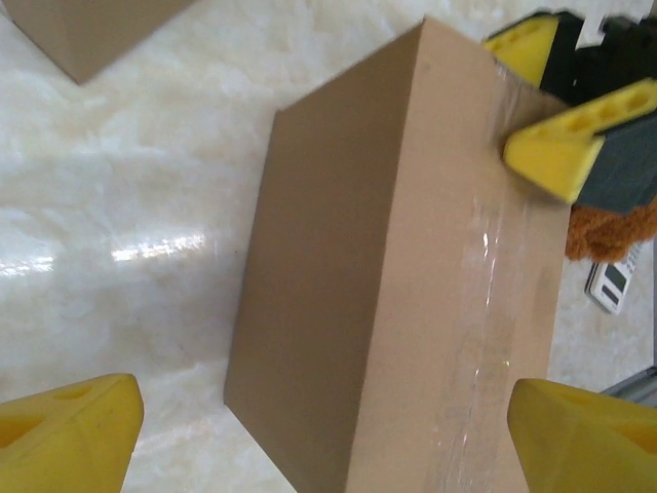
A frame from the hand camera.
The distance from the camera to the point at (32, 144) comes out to 0.245m.
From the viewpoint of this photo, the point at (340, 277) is 0.196m away.
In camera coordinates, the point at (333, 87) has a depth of 0.239m.
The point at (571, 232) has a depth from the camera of 0.446m.
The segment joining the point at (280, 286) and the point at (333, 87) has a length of 0.124m.
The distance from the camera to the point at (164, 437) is 0.289m.
